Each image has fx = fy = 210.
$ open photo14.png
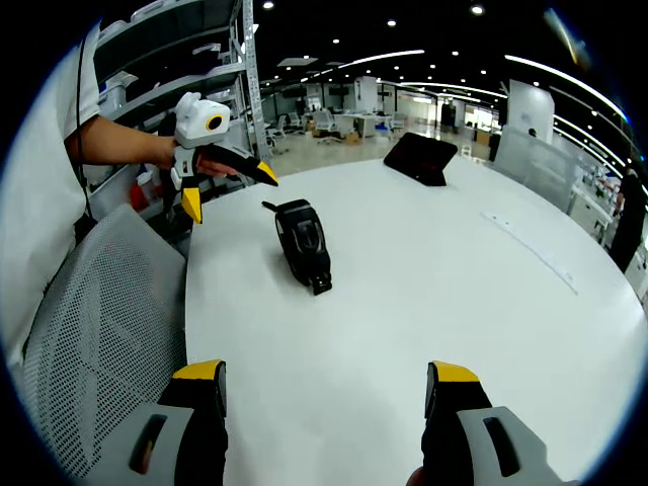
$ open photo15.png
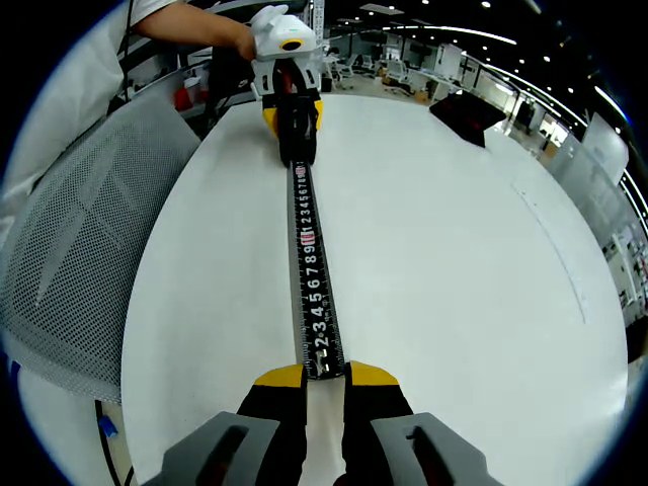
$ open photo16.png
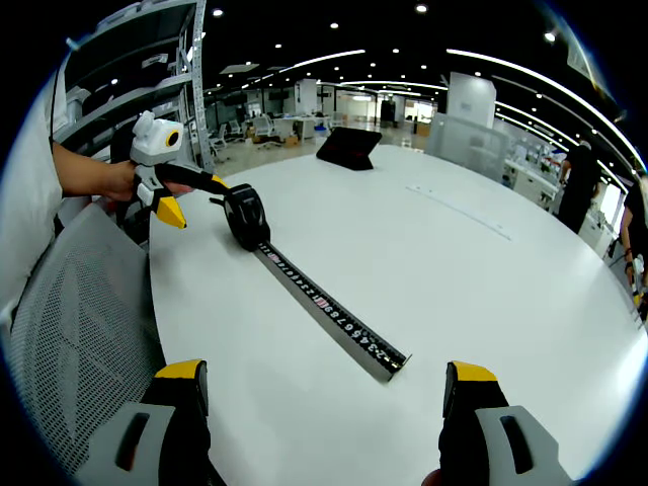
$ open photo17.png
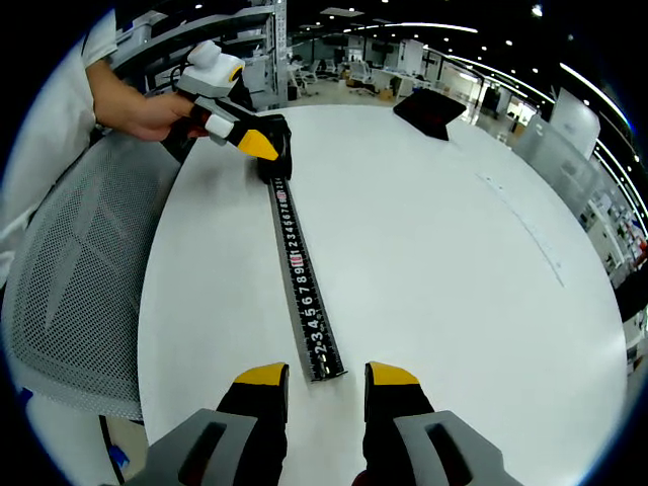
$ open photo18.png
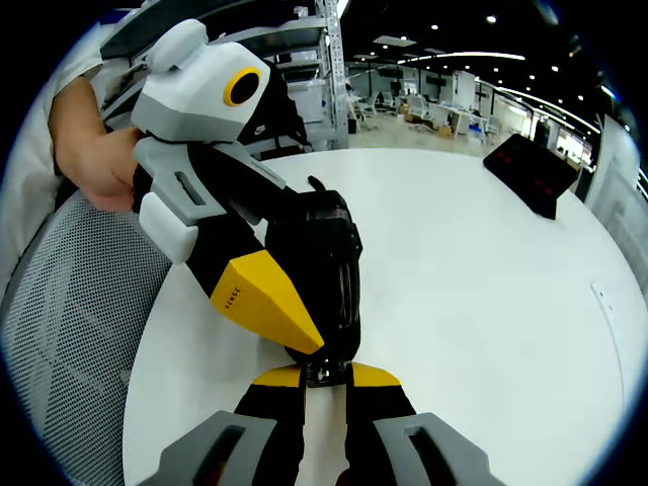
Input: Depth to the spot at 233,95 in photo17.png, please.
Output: Around 31.1 inches
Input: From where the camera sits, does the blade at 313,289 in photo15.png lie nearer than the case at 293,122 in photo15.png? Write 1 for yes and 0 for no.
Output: 1
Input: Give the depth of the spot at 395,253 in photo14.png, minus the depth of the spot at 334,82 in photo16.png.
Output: -165.8 inches
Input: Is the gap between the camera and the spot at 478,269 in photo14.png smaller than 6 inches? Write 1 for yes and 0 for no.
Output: 0
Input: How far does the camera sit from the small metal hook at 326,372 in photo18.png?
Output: Around 4.6 inches
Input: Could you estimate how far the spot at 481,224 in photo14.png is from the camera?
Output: Around 12.8 inches
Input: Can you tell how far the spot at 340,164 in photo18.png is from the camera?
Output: Around 15.3 inches
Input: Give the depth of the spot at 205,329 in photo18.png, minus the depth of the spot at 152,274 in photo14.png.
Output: -3.2 inches
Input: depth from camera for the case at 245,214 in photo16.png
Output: Around 10.7 inches
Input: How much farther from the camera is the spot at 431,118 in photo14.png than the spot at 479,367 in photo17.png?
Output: 162.9 inches
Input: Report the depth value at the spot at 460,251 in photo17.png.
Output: Around 8.3 inches
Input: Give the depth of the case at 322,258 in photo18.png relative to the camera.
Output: Around 4.0 inches
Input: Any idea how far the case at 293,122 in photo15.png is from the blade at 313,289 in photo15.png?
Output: Around 7.4 inches
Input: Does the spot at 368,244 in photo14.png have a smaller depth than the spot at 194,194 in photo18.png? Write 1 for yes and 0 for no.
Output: 0
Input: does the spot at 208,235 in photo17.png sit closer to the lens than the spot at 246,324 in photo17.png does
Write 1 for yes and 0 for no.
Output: 0
